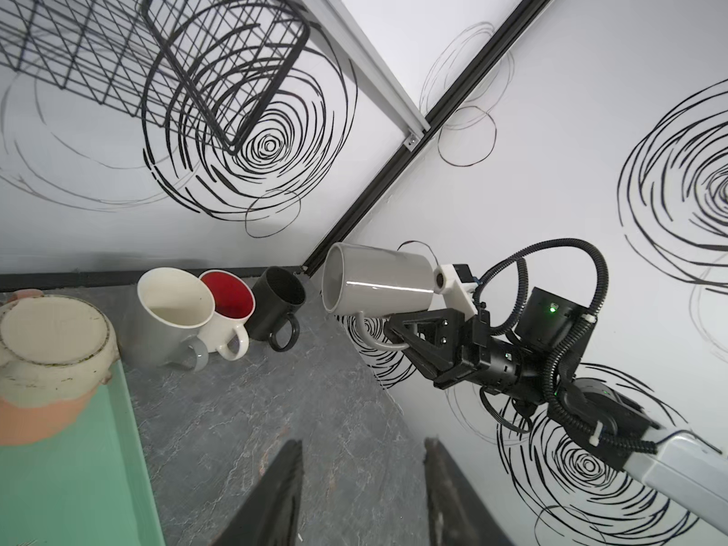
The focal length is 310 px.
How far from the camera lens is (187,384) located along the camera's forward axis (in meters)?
0.39

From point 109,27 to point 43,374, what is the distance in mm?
275

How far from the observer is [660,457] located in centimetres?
28.3

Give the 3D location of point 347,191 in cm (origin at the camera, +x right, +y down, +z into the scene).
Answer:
(-3.8, -17.2, 69.4)

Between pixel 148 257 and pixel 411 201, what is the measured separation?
0.52 metres

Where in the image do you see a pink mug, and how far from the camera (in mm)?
(33, 369), 225 mm

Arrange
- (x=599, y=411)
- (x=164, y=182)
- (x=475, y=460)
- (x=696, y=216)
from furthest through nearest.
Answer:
(x=475, y=460), (x=696, y=216), (x=164, y=182), (x=599, y=411)

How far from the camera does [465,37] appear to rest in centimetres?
54.9

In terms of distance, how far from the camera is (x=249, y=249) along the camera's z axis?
61.9cm

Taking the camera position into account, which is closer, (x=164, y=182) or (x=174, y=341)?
(x=174, y=341)

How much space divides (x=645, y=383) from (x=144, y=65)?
81.9cm

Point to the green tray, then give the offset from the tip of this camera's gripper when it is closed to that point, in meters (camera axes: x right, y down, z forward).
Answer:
(48, 497), offset (-0.263, 0.123, 0.157)

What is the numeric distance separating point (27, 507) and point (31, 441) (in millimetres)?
48

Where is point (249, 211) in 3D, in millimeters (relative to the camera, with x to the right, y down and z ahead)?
(-205, -102, 544)

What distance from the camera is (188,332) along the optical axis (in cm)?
33.2

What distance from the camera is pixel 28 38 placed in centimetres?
24.4

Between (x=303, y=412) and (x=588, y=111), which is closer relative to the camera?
(x=303, y=412)

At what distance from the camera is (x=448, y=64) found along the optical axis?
573 millimetres

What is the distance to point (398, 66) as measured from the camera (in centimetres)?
49.6

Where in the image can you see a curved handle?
(365, 337)
